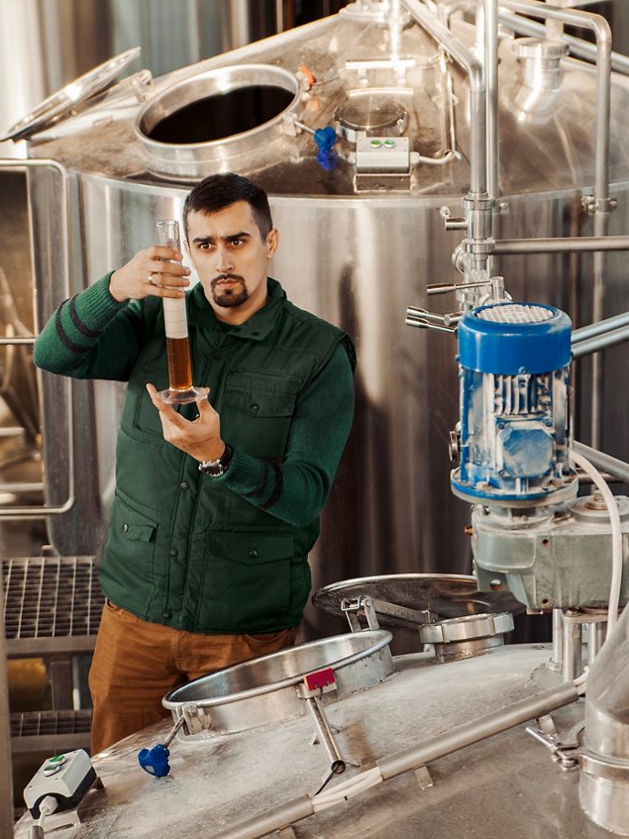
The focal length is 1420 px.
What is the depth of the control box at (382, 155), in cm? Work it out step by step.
Endpoints: (354, 155), (411, 155)
Actual span ≈ 13.9 cm
Apparent span = 411 - 354 = 57 px
Distance from the camera = focal length × actual span / apparent span = 1420 × 13.9 / 57 = 346.3 cm
